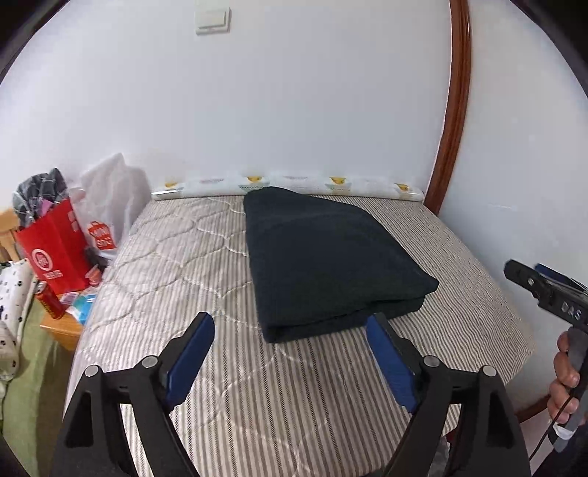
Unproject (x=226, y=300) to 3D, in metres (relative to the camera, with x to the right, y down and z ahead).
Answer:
(-0.096, 0.070, 0.325)

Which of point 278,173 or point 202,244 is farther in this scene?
point 278,173

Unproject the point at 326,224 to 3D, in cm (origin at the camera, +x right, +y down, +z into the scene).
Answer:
(6.0, -5.0, 37.2)

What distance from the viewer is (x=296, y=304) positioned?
26.0 cm

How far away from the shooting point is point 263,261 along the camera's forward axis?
31.4 cm

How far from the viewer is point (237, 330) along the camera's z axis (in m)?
0.287

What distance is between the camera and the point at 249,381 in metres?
0.231

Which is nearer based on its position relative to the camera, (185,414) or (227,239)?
(185,414)

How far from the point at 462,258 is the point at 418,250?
0.489ft

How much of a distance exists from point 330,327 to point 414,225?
0.443 metres

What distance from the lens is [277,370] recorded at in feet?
0.808

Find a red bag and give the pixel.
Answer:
(55, 250)

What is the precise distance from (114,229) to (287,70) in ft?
2.098

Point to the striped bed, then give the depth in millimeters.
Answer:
[176, 264], 374 millimeters

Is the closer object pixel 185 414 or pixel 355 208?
pixel 185 414

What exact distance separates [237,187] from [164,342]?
0.444 meters

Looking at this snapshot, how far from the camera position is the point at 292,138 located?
57.1 centimetres

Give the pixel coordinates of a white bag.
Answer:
[107,206]

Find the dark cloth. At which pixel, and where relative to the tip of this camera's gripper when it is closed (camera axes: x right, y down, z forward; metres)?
(331,257), offset (0.058, -0.030, 0.186)

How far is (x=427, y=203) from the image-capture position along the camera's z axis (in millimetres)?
723

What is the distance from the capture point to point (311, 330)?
0.908 feet
